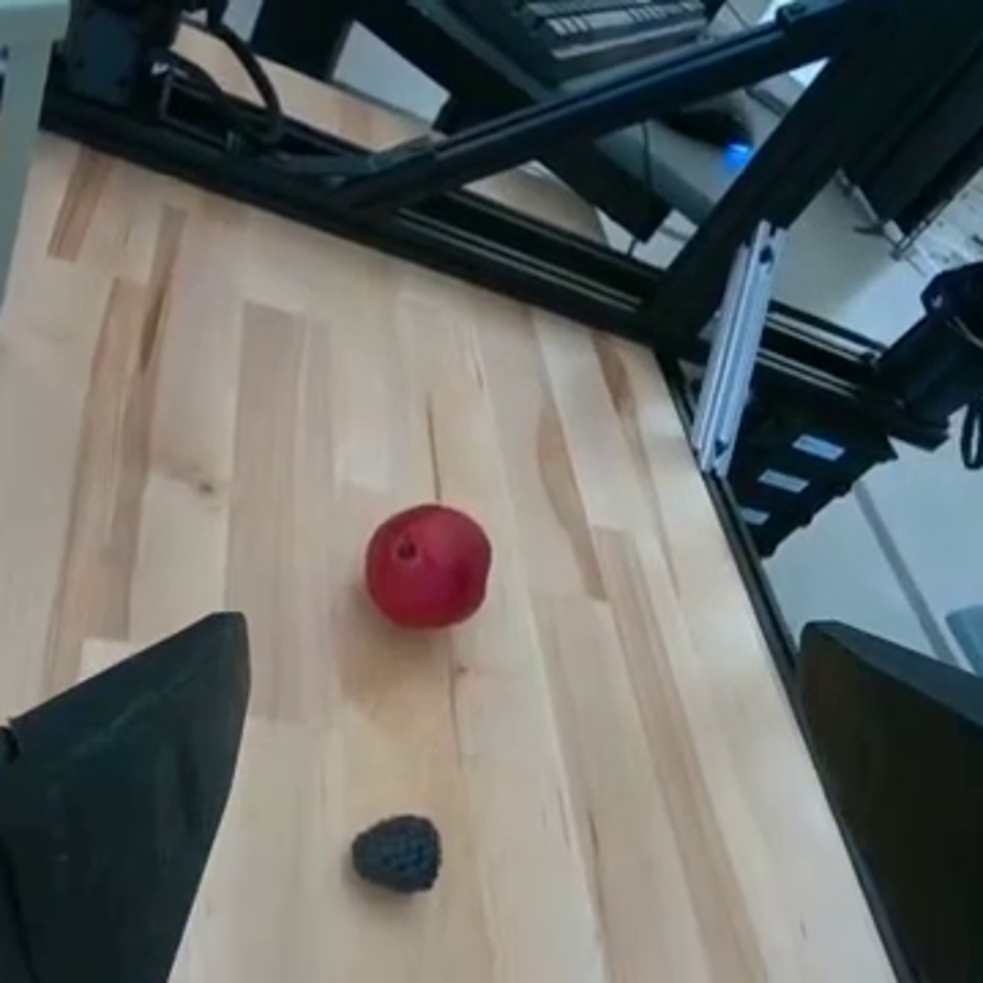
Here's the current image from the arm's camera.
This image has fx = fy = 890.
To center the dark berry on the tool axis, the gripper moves 0.026 meters left and 0.134 meters down.
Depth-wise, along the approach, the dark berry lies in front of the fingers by 0.116 meters.
